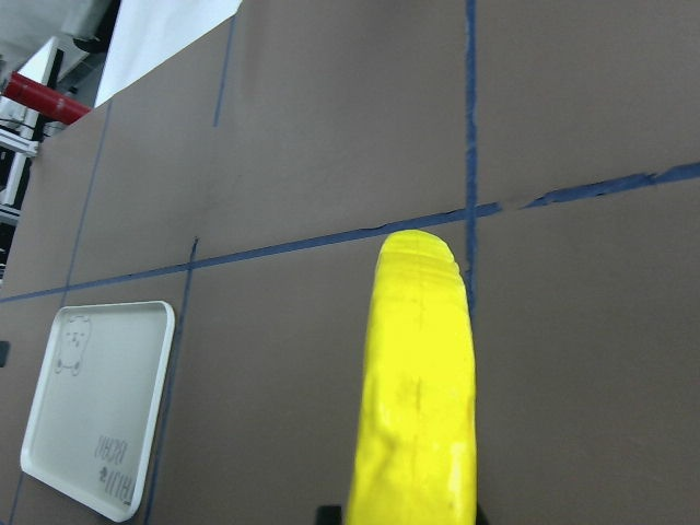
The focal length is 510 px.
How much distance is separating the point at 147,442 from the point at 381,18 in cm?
56.1

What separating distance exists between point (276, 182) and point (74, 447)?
50.0cm

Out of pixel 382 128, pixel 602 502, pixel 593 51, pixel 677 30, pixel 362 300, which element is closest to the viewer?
pixel 602 502

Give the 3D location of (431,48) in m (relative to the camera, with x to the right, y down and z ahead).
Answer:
(0.077, -0.204, 0.487)

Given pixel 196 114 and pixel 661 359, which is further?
pixel 196 114

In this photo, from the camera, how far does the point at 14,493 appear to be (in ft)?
2.706

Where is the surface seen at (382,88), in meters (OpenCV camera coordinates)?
(0.032, -0.177, 0.517)

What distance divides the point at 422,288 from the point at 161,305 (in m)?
0.600

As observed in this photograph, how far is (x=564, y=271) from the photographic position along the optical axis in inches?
13.74

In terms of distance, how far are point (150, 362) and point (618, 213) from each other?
0.571m

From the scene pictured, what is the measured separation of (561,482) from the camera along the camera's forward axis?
0.315m

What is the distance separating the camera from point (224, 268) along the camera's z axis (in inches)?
24.08

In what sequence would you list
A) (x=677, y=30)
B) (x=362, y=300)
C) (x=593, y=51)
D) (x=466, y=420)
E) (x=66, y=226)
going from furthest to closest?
(x=66, y=226), (x=362, y=300), (x=593, y=51), (x=677, y=30), (x=466, y=420)

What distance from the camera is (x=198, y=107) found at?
30.24 inches

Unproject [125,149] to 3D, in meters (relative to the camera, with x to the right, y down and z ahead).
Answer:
(-0.406, -0.201, 0.909)

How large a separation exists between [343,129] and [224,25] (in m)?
0.383

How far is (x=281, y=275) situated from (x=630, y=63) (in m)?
0.363

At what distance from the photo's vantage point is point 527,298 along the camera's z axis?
1.183 ft

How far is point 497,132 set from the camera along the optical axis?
1.359 ft

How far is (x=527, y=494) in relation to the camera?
1.070ft

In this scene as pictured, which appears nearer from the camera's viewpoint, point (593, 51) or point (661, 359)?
point (661, 359)

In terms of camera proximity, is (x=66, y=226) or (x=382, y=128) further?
(x=66, y=226)

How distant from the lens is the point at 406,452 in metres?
0.112
